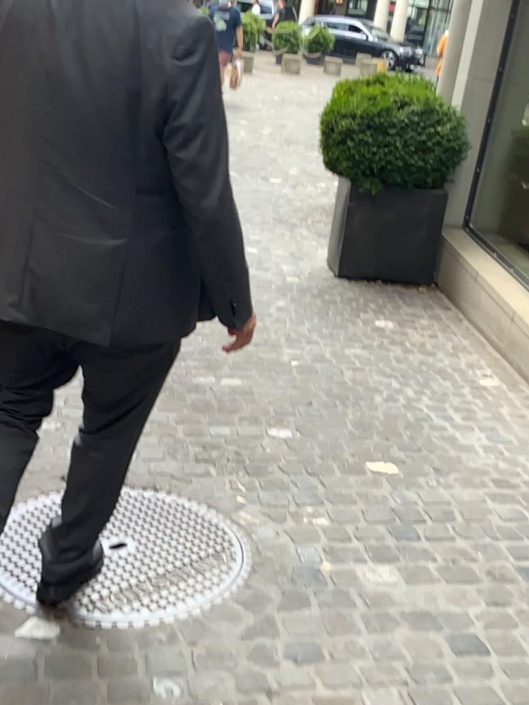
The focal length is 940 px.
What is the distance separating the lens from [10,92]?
1709 mm

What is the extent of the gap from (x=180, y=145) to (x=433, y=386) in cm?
253

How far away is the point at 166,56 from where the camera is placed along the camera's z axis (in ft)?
5.32

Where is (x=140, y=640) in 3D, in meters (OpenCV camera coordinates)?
(-0.28, 0.66, 2.14)

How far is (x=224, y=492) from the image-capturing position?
2.91 metres

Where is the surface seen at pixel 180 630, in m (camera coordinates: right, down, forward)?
(-0.20, 0.65, 2.19)

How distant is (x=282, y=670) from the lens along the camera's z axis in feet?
6.82

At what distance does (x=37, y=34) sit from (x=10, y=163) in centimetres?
23

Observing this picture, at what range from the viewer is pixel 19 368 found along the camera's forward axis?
2.01 m

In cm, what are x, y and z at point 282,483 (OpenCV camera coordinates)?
(6, 42, 300)

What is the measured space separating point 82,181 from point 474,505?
5.86 feet

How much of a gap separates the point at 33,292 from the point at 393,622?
119cm

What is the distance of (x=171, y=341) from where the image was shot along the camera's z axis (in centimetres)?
196

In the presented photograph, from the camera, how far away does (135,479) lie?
2.95m

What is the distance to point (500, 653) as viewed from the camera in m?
2.21

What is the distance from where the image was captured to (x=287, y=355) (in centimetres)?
418
